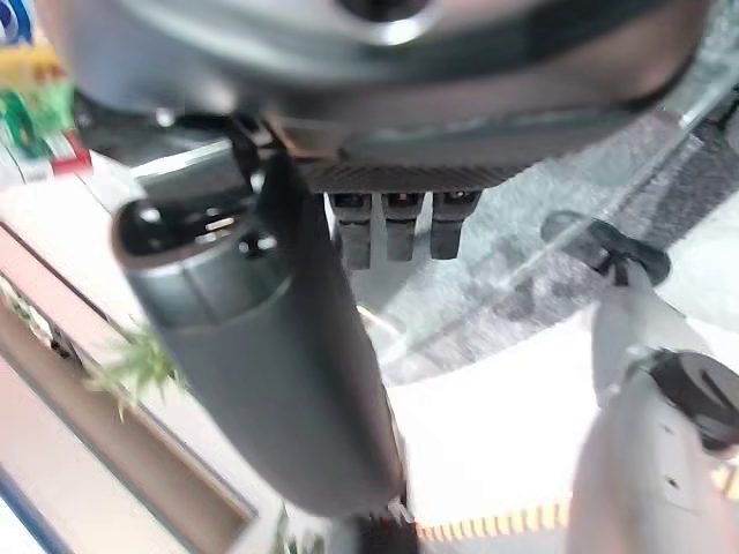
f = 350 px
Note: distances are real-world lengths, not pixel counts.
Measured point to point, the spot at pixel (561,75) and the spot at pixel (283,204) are 2 inches apart.
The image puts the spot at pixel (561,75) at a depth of 2 inches.
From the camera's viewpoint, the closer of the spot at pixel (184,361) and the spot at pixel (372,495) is the spot at pixel (184,361).
